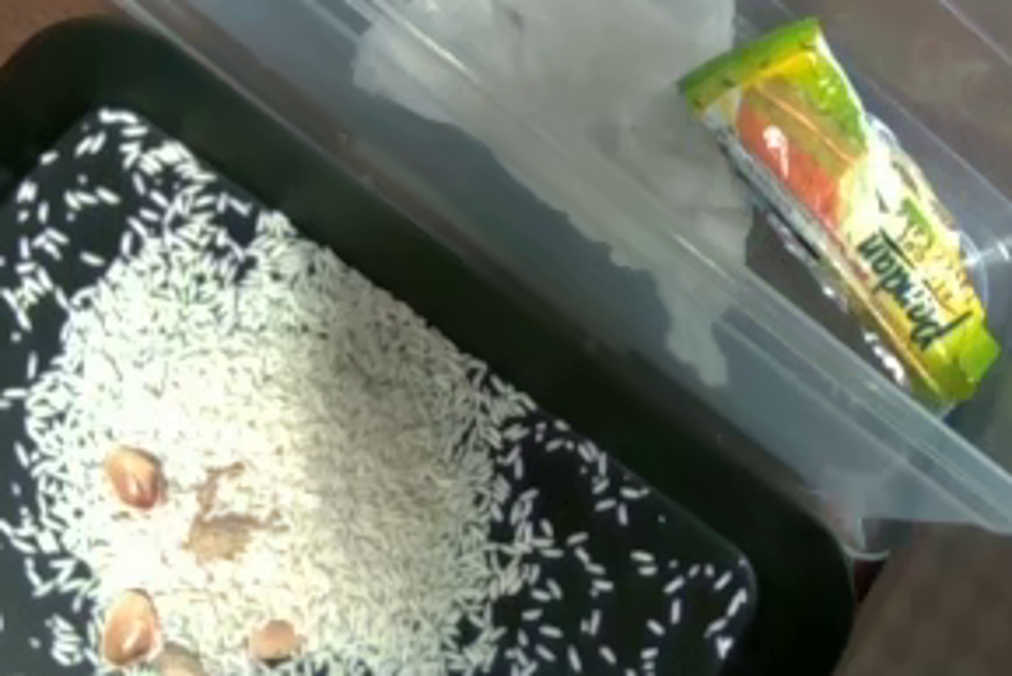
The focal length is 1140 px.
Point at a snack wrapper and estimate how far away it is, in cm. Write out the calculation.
Pixel: (835, 180)
Edge pixels: (743, 50), (976, 387)
Apparent span = sqrt((976 - 743)^2 + (387 - 50)^2) = 410 px
Actual span: about 13.4 cm
Distance = focal length * actual span / apparent span = 1140 * 13.4 / 410 = 37.3 cm
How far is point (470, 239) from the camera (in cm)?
33.4
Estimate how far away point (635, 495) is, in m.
0.348
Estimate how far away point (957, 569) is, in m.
0.378
